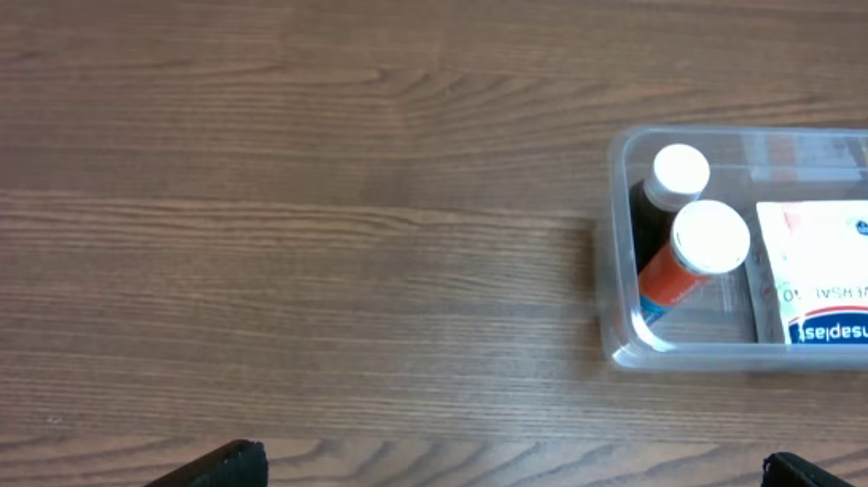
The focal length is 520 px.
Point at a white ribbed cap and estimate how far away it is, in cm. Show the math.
Position in the image: (709, 237)
Edge pixels: (671, 237), (749, 237)
Size in pixels = 749 − 671 = 78 px
Actual size ≈ 3.4 cm
Depth = focal length × actual size / size in pixels = 520 × 3.4 / 78 = 22.7 cm
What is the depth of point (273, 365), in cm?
32.8
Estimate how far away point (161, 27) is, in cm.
40.8
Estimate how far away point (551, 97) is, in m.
0.412
